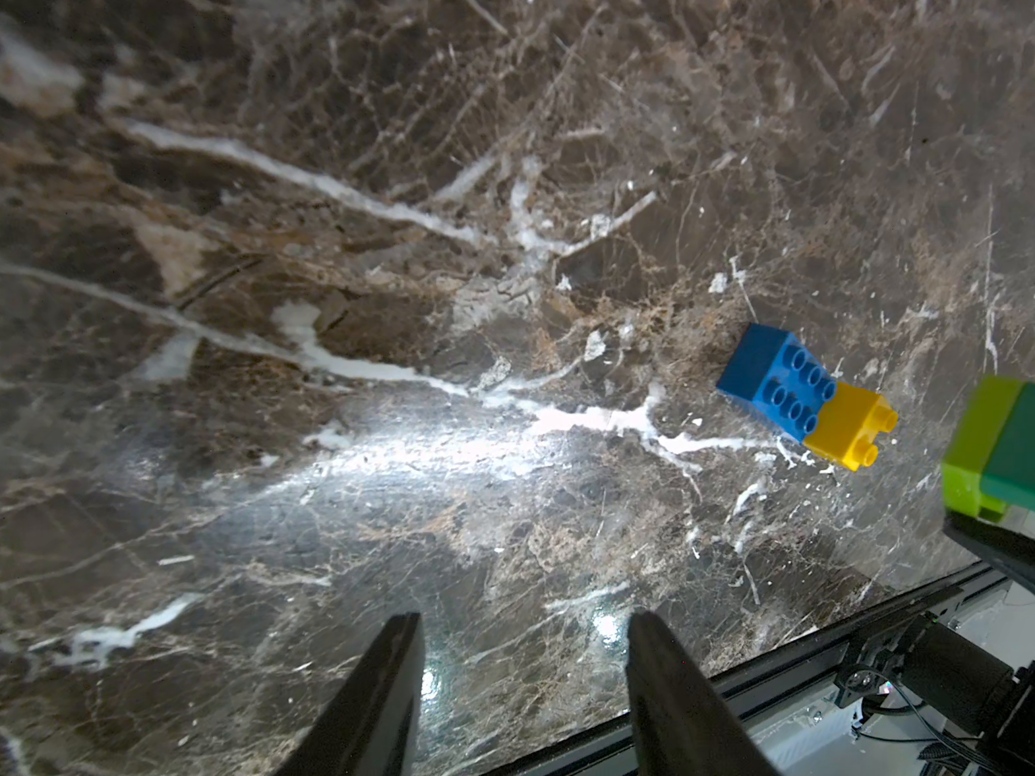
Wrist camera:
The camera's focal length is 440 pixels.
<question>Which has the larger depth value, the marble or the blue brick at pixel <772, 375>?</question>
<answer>blue brick</answer>
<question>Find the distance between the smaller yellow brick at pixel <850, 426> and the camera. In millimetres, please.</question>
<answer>198</answer>
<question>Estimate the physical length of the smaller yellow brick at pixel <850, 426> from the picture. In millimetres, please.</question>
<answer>34</answer>
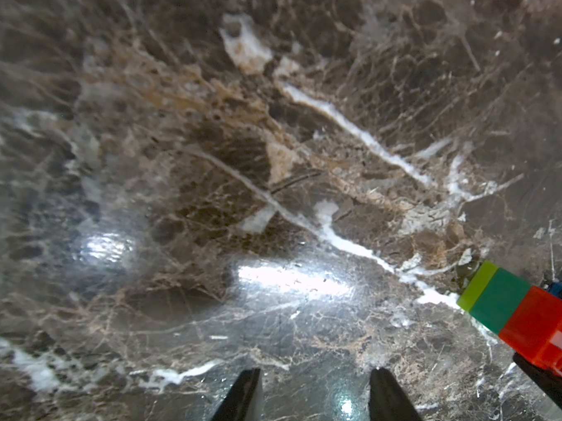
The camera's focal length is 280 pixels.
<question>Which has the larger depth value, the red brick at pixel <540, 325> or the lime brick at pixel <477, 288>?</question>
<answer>lime brick</answer>
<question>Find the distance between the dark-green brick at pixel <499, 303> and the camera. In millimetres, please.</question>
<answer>157</answer>
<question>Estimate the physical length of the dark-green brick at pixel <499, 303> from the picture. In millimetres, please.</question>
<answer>32</answer>
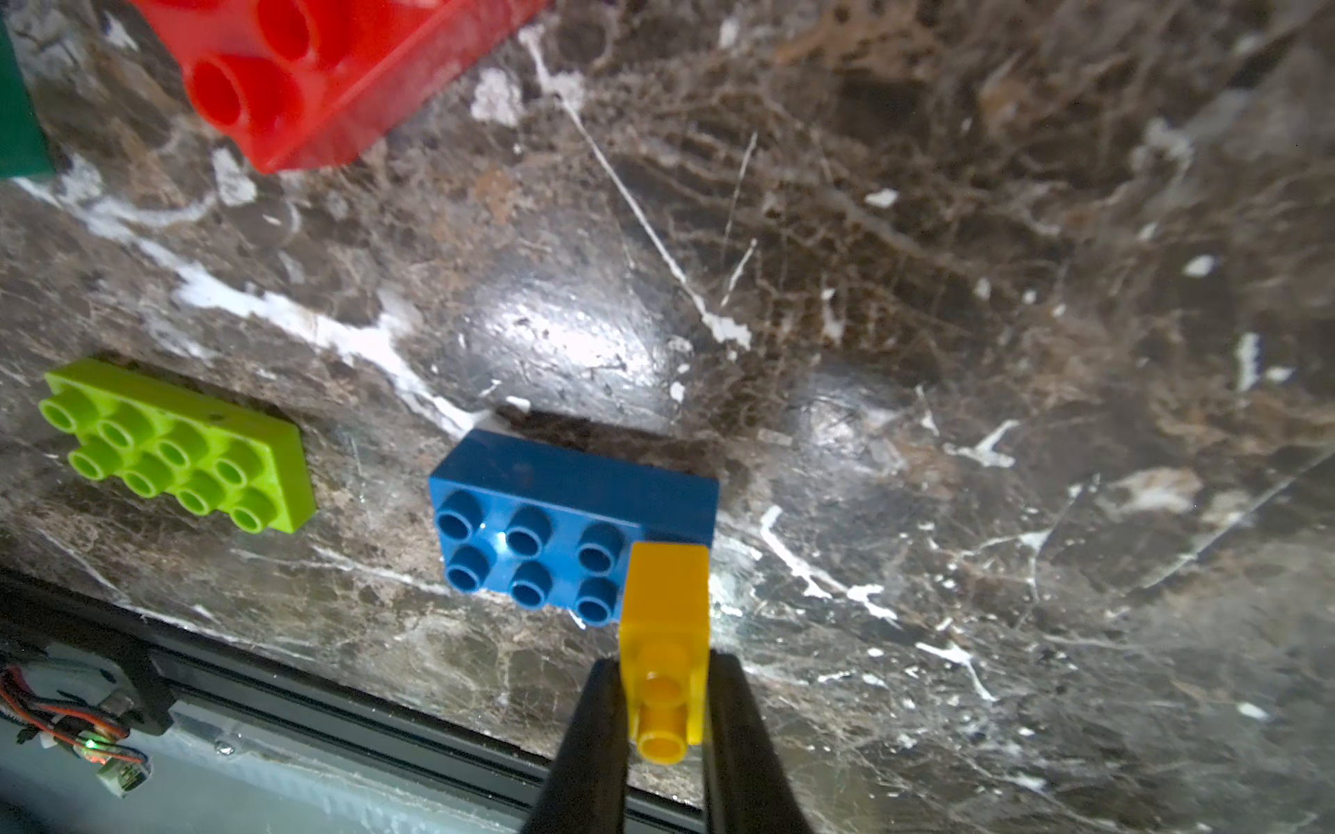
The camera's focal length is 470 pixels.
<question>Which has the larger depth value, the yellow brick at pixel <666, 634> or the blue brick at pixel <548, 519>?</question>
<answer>blue brick</answer>
